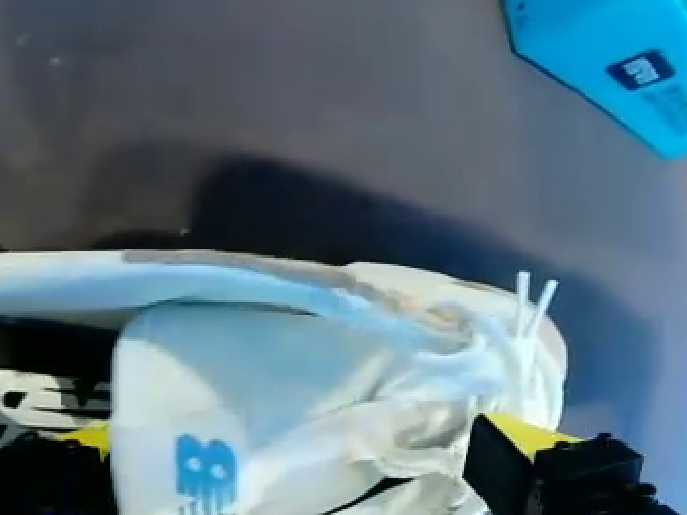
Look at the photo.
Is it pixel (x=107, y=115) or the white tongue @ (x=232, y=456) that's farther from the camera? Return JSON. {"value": "pixel (x=107, y=115)"}
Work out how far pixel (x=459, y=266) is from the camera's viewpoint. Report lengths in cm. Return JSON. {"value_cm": 23.4}
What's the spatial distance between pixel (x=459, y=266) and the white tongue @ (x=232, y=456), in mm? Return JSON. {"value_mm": 182}
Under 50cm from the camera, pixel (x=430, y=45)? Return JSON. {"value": true}
